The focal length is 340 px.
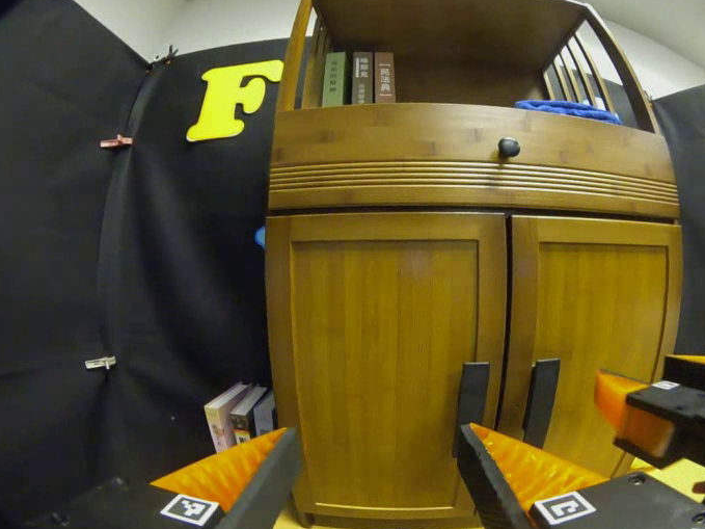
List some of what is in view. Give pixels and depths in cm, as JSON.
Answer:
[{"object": "blue cloth", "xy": [569, 109], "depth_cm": 38.6}, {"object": "round dark knob", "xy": [509, 147], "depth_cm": 30.6}]

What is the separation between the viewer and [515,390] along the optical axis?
0.318 meters

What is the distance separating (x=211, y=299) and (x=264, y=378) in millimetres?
271

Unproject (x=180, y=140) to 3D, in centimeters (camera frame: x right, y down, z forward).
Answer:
(-50.9, -40.9, 81.8)

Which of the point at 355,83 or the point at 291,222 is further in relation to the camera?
the point at 355,83

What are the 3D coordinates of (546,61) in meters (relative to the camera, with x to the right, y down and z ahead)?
(0.481, -0.600, 0.592)

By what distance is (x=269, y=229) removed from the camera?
35.8 centimetres

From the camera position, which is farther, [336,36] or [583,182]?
[336,36]

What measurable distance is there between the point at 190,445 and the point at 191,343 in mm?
399

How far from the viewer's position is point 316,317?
35.8 centimetres

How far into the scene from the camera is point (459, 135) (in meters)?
0.325

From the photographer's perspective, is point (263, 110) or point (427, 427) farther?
point (263, 110)

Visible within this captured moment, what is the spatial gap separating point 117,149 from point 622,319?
124.6 centimetres

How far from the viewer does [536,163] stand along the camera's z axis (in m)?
0.311

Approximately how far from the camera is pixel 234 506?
7.1 cm

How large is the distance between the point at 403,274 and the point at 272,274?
142 millimetres

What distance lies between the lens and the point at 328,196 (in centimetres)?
34.4

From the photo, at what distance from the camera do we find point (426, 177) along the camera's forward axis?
0.331 metres
